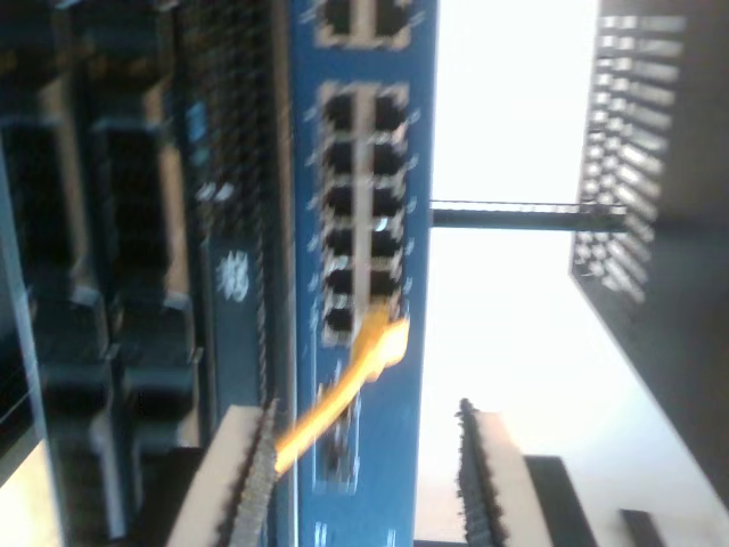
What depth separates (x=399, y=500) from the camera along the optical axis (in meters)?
0.274

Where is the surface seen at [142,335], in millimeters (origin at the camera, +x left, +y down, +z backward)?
(75, 21, -228)

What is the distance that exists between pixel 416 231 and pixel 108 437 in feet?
0.420

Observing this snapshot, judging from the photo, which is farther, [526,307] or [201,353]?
[526,307]

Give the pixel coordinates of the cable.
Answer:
[342, 392]

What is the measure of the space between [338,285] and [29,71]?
0.362 ft

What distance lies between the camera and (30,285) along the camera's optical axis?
220 mm

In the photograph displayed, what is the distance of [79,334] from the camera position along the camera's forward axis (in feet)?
0.746

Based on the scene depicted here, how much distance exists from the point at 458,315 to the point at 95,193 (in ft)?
6.462

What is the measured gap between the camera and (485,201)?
3.152ft

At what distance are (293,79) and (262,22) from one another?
0.018 metres

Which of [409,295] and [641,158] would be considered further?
[641,158]

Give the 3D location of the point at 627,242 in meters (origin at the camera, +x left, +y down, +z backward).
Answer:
(-0.183, -0.021, -0.503)

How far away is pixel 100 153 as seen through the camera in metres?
0.204

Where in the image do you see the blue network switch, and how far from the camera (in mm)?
(406,171), 217 mm

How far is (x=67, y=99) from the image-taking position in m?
0.198

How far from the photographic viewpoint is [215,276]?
0.220 metres

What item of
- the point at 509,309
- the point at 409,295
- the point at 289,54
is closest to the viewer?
the point at 289,54

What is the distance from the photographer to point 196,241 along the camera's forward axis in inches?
8.51
